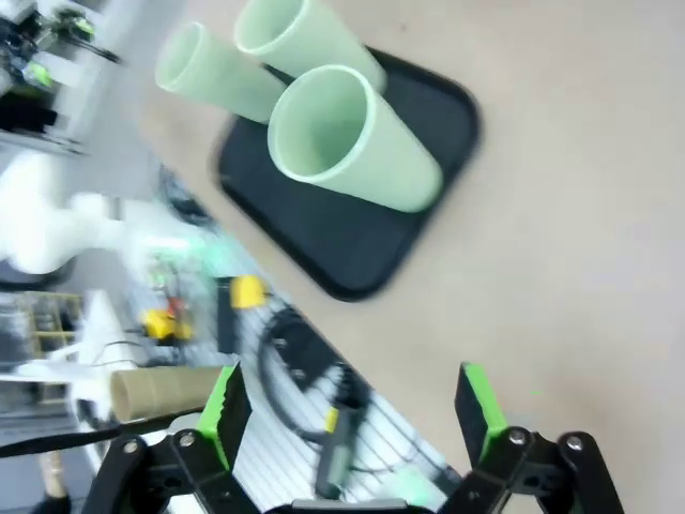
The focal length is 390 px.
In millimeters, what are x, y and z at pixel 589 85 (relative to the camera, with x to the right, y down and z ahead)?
(235, -179, 292)

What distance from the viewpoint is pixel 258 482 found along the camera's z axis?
2.222 feet

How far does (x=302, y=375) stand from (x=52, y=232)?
50.4 cm

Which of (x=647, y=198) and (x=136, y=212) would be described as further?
(x=136, y=212)

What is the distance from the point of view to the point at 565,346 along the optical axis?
29.7 cm

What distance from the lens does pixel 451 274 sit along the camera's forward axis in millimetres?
361

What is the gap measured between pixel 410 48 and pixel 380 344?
33.6 centimetres

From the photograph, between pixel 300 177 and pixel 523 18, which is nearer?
pixel 300 177

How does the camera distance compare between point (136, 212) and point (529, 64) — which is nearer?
point (529, 64)

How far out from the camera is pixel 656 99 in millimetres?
255

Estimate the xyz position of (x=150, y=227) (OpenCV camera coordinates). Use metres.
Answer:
(-0.411, -0.090, 0.742)

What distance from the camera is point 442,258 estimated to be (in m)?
0.367

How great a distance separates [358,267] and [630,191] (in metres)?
0.284

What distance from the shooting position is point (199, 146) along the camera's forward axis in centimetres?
59.2

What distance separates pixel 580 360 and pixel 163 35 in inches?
134.17

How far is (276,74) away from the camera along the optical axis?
0.499 m

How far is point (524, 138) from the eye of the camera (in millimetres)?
327
